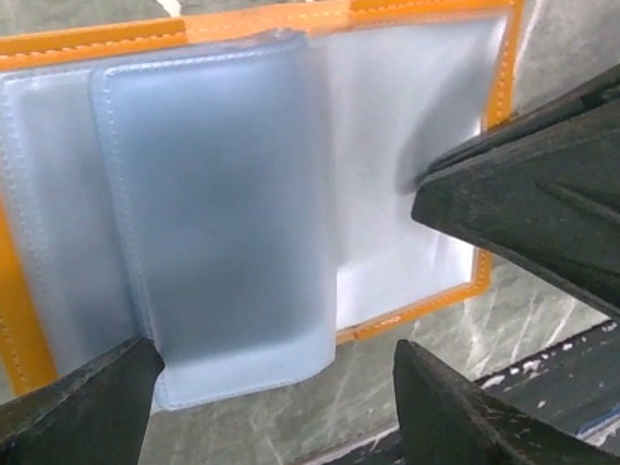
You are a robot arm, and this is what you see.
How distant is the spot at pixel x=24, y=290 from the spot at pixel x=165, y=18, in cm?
My estimate is 7 cm.
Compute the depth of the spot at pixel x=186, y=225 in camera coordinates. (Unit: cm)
14 cm.
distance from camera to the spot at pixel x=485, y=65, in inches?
7 in.
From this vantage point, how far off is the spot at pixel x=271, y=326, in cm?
16 cm or so.
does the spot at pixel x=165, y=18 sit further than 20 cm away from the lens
No
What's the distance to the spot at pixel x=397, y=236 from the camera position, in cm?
Roughly 19 cm.
